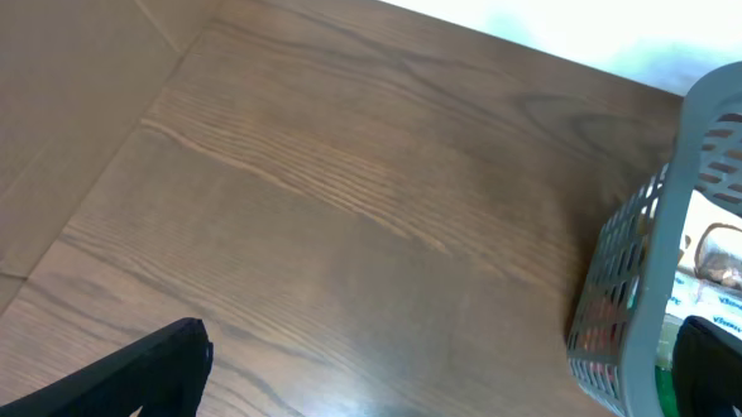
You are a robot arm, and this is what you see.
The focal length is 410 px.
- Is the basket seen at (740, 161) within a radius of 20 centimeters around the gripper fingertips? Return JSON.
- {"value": false}
